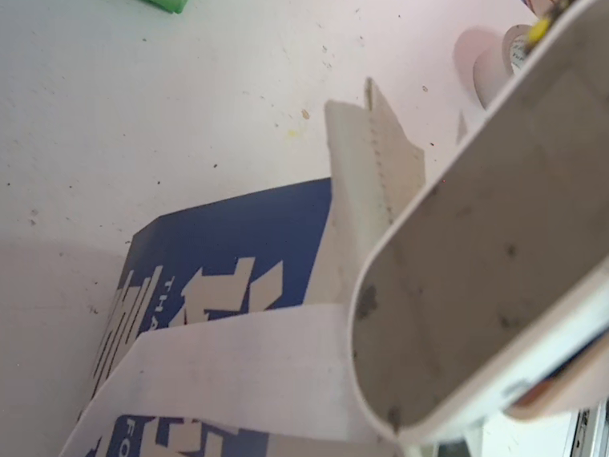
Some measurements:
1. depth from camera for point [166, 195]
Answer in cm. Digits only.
37.0
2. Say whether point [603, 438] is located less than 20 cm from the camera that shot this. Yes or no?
No.
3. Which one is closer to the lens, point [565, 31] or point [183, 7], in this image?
point [565, 31]
